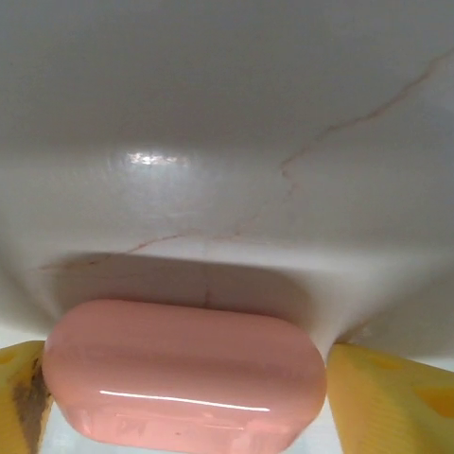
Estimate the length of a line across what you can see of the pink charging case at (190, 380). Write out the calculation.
Real size ≈ 5.6 cm
Endpoints: (42, 364), (324, 395)
Apparent size = √((324 - 42)² + (395 - 364)²) = 284 px
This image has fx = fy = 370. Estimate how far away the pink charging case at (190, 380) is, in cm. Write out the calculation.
Depth = focal length × real size / apparent size = 370 × 5.6 / 284 = 7.3 cm
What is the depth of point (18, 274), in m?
0.08
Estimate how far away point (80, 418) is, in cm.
7.7
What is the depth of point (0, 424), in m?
0.07
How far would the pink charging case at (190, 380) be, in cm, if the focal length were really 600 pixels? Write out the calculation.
Depth = focal length × real size / apparent size = 600 × 5.6 / 284 = 11.8 cm
